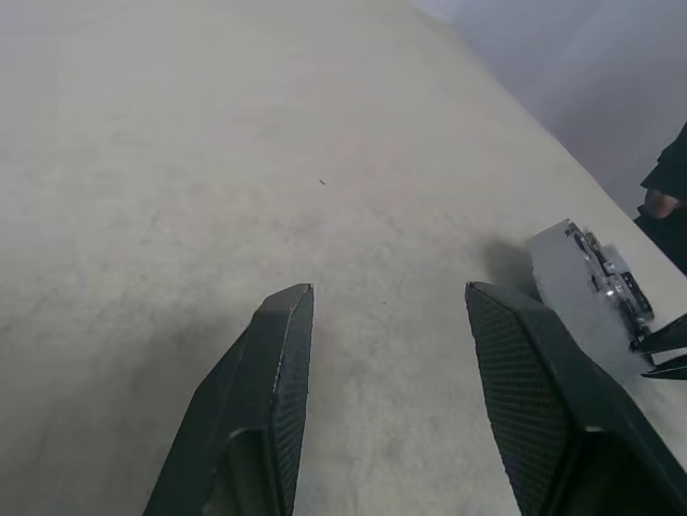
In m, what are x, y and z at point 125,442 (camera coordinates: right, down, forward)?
(-0.053, 0.044, 0.103)

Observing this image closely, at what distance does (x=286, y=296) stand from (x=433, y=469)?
85 mm

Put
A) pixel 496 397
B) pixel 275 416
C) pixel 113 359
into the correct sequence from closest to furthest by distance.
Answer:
1. pixel 275 416
2. pixel 496 397
3. pixel 113 359

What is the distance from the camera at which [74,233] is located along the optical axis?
5.20 inches

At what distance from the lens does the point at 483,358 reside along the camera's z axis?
0.308ft

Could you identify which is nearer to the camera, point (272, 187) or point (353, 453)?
point (353, 453)

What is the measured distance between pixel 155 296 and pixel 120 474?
0.170ft

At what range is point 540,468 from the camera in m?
0.066

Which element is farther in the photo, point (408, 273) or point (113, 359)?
point (408, 273)

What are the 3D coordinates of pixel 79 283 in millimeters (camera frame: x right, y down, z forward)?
(-76, 7, 123)

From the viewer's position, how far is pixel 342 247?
18.8 cm

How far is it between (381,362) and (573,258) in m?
0.110

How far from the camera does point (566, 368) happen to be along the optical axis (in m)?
0.065

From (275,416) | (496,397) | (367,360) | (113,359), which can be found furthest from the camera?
(367,360)

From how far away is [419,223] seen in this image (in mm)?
233

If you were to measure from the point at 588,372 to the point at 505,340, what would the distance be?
0.054 ft

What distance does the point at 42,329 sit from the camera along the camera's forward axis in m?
0.111

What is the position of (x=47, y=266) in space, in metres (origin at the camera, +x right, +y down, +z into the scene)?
(-0.085, 0.002, 0.122)

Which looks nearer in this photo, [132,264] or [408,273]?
[132,264]

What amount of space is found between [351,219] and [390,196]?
43 millimetres

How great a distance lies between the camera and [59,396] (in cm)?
10.3

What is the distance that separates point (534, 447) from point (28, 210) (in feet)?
0.487

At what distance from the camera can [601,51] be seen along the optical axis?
0.884 metres
